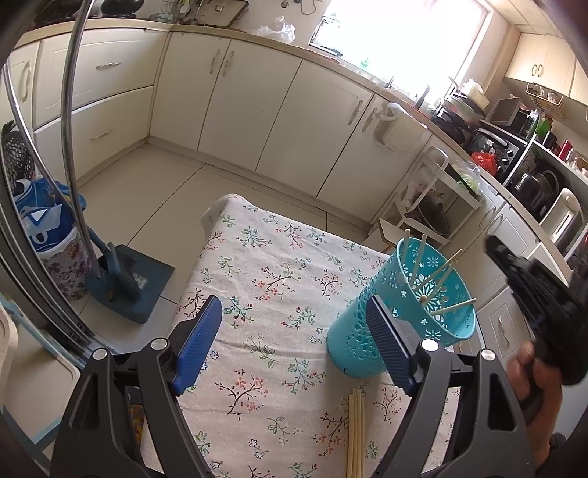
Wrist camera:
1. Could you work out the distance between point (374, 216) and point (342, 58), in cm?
113.3 centimeters
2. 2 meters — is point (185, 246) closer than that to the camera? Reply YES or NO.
YES
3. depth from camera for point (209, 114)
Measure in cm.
101.5 centimeters
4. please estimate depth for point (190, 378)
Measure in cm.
6.7 centimeters
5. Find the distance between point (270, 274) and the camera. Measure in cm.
32.4 centimeters
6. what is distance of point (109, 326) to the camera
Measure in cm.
47.1 centimeters
